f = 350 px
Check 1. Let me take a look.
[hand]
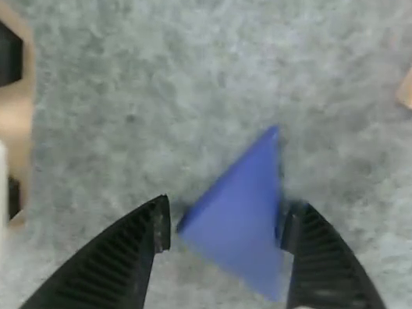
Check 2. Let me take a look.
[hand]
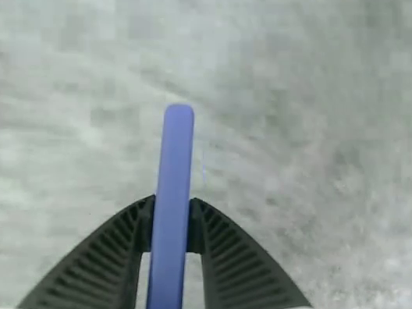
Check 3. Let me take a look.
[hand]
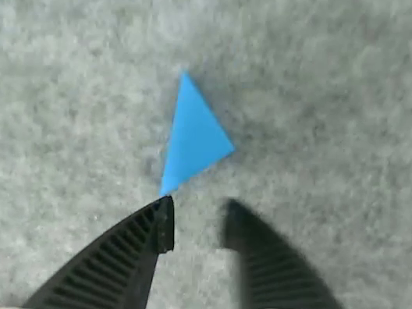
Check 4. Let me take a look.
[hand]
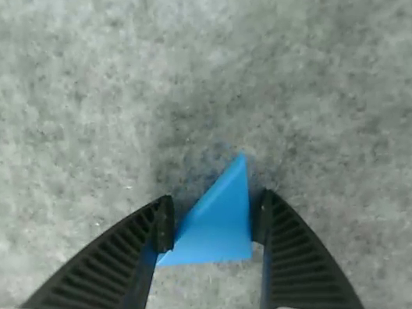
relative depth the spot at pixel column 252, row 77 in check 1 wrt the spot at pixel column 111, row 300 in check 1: 2.0 centimetres
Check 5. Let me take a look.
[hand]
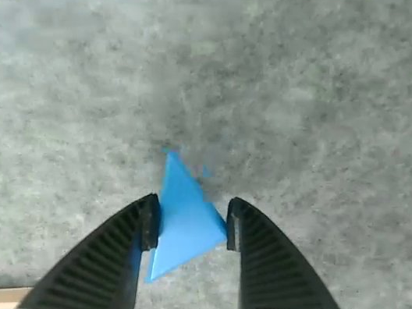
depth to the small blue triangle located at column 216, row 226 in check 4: 11.5 centimetres
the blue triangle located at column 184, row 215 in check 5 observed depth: 12.1 centimetres
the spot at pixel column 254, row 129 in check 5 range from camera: 12.4 centimetres
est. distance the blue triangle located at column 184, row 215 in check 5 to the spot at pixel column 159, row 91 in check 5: 4.3 centimetres
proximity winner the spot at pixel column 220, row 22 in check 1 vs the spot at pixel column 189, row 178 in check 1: the spot at pixel column 220, row 22 in check 1
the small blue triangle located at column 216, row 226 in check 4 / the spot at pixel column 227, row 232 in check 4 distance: 0.4 centimetres
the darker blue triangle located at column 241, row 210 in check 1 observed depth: 12.0 centimetres
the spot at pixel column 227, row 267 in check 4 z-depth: 12.9 centimetres
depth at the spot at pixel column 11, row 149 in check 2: 16.3 centimetres
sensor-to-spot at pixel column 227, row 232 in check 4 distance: 11.6 centimetres
